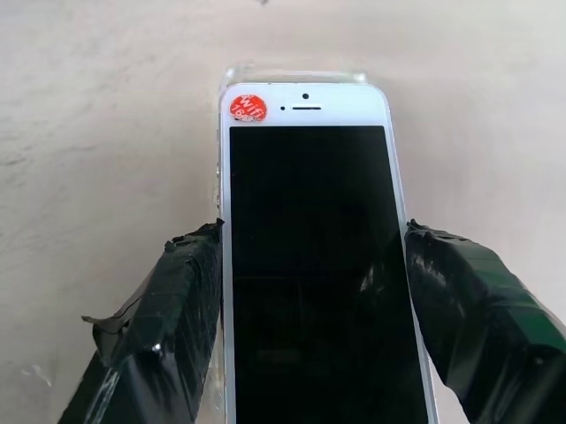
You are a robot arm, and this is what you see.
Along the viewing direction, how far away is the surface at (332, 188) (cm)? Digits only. 10.7
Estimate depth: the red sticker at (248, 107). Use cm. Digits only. 11.3
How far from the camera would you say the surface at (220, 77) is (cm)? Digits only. 12.8
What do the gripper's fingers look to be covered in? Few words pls Shiny black tape or plastic
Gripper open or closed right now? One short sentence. It's partly open, with its fingers at either side of the white-framed panel.
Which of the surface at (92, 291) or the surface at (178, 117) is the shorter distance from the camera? surface at (92, 291)
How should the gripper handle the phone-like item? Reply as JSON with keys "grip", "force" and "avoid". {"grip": "by the two long side edges", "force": "gentle", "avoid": "pressing on or bending the glossy front panel"}
